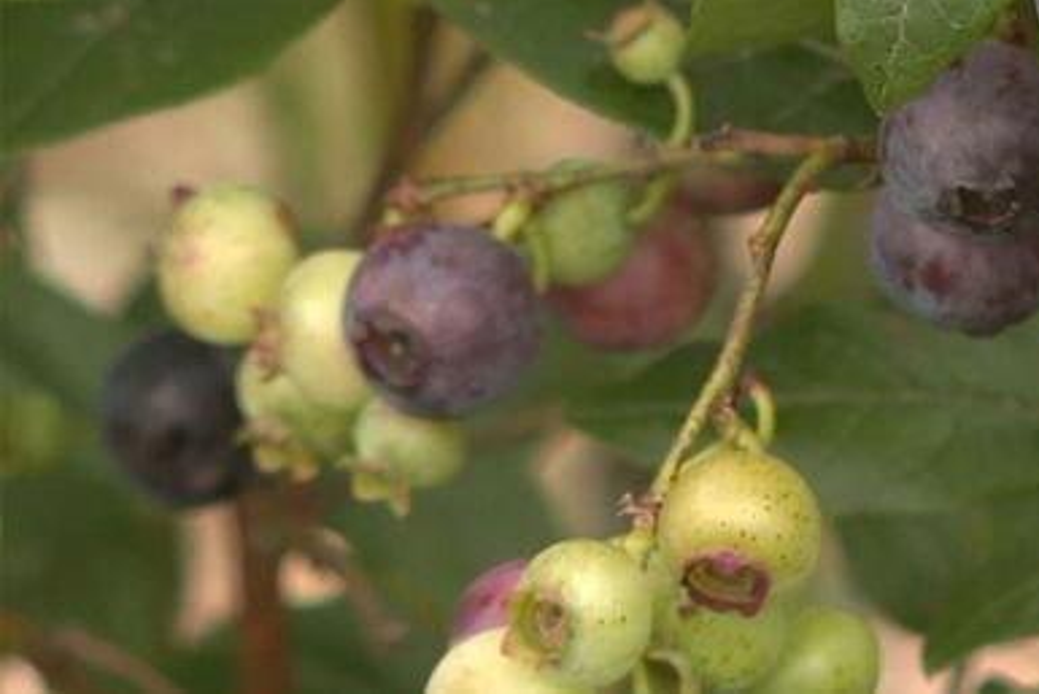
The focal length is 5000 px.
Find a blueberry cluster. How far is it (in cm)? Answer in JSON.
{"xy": [379, 333], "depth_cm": 35.1}
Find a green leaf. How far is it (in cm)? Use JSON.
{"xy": [878, 406], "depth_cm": 40.2}
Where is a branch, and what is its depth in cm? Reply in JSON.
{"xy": [643, 163], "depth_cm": 35.7}
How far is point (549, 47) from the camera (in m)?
0.388
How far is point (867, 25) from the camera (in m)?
0.319
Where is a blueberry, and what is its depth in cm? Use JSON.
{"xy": [986, 144], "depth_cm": 32.8}
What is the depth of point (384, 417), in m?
0.365
